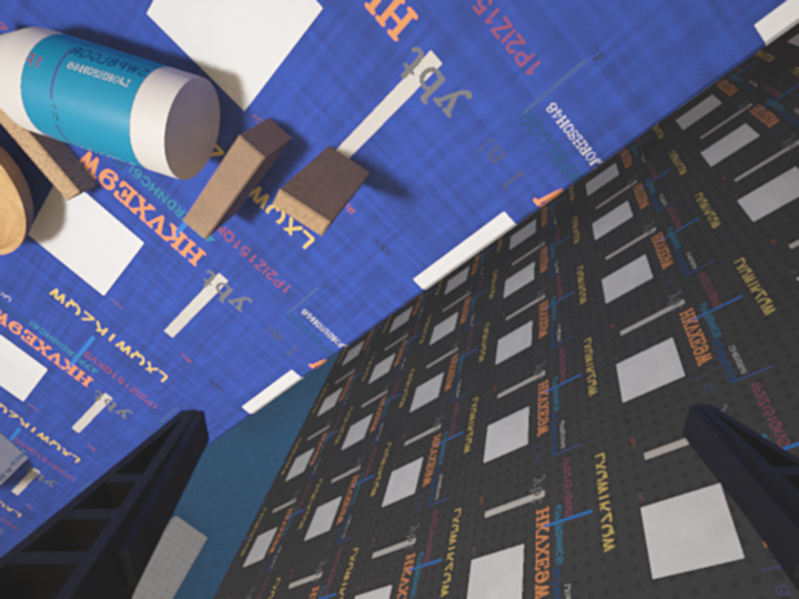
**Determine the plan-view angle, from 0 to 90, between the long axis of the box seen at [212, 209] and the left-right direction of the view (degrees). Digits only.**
49

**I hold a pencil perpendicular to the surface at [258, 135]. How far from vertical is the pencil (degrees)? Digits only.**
90

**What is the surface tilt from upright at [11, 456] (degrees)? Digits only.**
0

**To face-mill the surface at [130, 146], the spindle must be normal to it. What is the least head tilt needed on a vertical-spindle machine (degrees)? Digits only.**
16

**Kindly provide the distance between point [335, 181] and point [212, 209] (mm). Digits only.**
64

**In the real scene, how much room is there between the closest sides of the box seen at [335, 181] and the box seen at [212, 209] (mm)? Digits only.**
17

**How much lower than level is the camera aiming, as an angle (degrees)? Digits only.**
54

